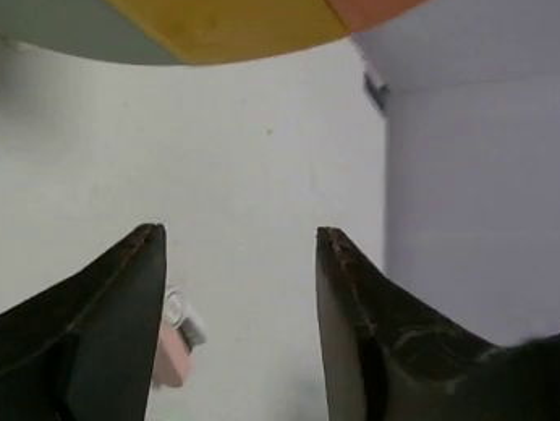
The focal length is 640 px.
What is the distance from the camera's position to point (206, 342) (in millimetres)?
478

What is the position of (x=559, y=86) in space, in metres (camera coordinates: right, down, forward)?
(0.412, -0.184, 0.937)

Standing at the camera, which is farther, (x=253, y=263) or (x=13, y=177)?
(x=253, y=263)

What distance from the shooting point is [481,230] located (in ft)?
3.04

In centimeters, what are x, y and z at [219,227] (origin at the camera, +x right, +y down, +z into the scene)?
(-4.8, 1.3, 50.4)

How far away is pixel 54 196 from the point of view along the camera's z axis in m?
0.34

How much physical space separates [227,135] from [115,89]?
14.3cm

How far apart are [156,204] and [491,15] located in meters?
0.58

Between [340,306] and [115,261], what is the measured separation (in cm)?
4.5

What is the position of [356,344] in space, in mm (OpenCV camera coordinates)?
(10, 17, 82)

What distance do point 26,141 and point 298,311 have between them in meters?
0.37

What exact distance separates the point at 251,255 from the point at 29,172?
0.25m

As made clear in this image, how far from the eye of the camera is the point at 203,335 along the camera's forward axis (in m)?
0.43

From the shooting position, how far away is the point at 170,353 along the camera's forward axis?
398 millimetres

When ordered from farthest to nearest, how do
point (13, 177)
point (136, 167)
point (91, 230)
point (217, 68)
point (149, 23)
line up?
point (217, 68) > point (136, 167) > point (91, 230) > point (13, 177) > point (149, 23)

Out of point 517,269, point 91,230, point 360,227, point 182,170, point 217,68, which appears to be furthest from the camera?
point 517,269

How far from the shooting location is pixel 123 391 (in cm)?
10.4

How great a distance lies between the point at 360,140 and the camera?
2.806 feet

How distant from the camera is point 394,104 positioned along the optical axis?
3.404ft

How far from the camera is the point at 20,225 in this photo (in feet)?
1.05

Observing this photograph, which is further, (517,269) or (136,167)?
(517,269)

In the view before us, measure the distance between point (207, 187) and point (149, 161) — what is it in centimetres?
7.7

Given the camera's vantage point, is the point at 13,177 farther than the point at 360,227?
No
